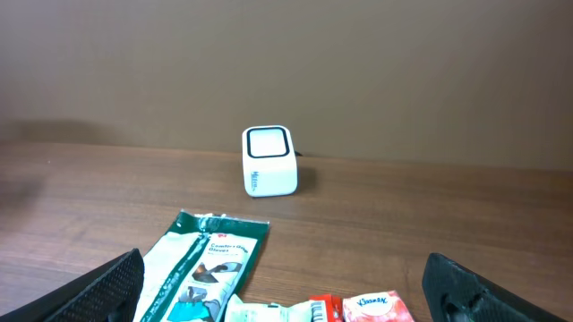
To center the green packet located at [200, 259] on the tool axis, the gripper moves 10.0 centimeters left and 17.9 centimeters down.
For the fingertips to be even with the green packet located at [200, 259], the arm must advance 19.1 centimeters.
